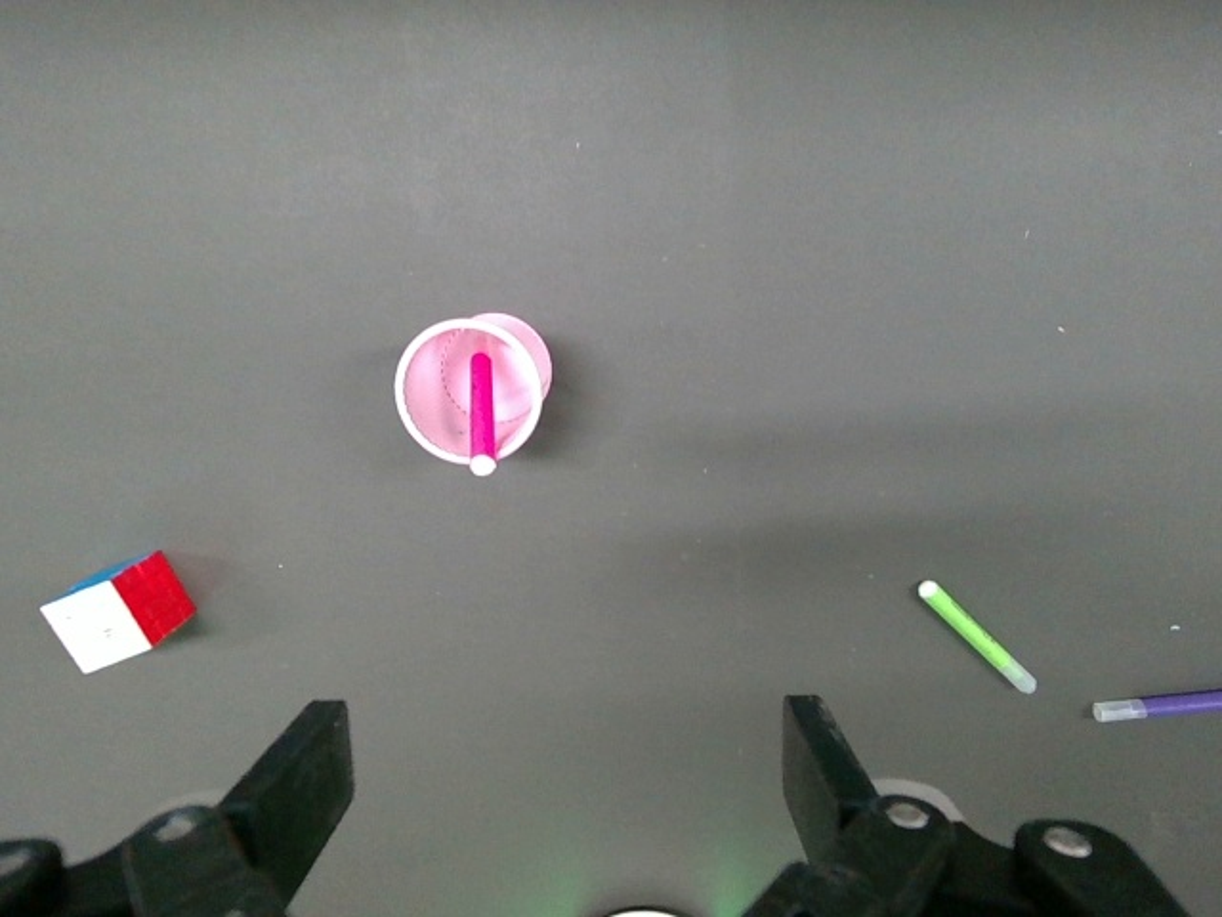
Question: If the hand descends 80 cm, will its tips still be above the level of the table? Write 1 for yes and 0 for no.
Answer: 0

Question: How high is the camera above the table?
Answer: It's 54.3 cm up.

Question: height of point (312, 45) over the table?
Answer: It's 0.0 cm up.

